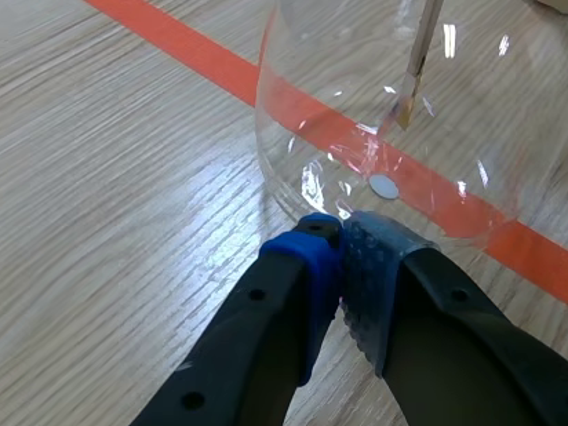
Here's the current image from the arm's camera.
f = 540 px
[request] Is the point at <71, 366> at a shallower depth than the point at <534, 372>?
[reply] nope
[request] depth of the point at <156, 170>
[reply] 0.20 meters
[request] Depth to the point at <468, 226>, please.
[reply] 0.18 meters
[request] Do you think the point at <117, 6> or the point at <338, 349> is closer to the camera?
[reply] the point at <338, 349>
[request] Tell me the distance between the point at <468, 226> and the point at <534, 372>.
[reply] 0.10 meters
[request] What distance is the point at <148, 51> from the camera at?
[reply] 0.24 meters
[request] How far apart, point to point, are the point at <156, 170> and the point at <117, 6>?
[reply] 0.11 meters
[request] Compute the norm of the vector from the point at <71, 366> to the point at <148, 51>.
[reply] 0.14 meters
